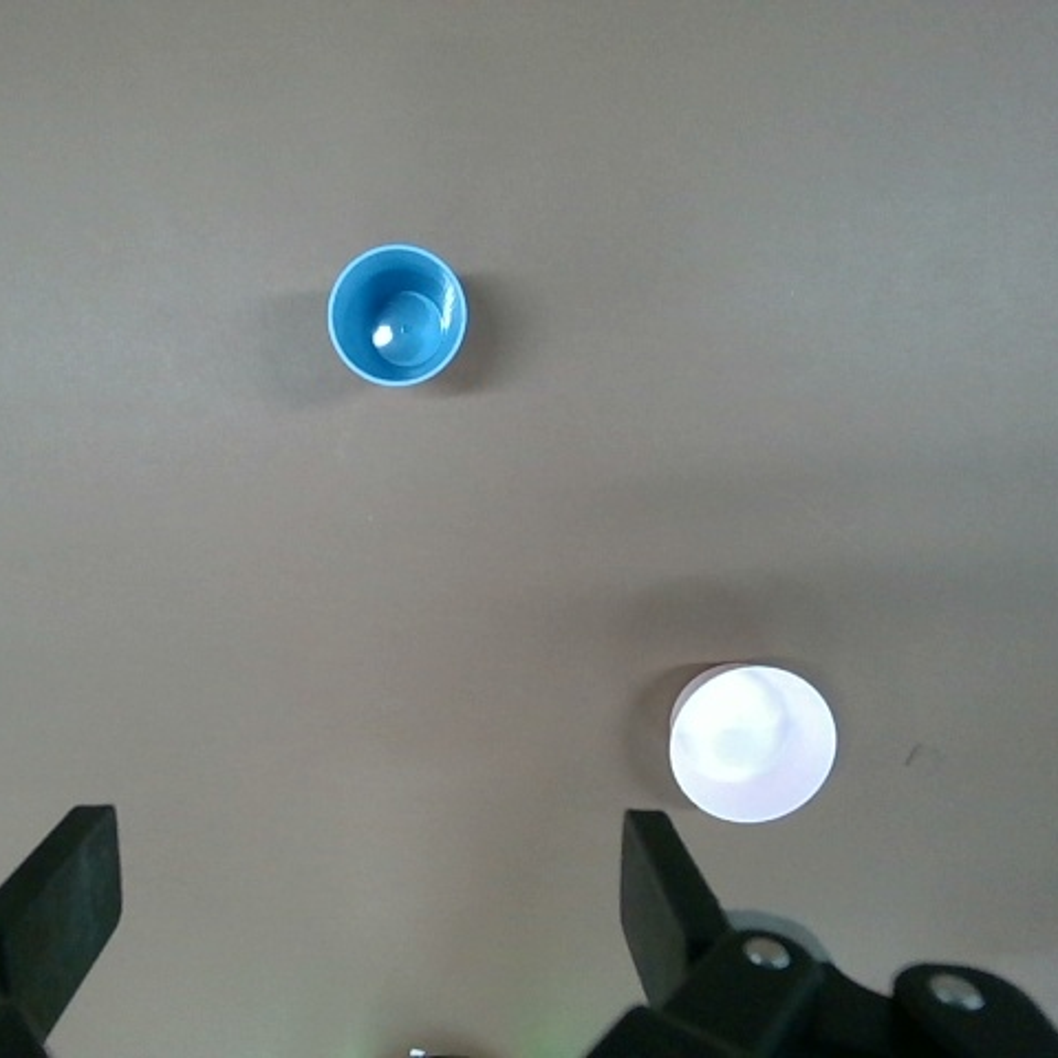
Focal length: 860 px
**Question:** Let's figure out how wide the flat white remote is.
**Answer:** Not in frame.

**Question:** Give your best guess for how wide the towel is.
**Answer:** Towel not found.

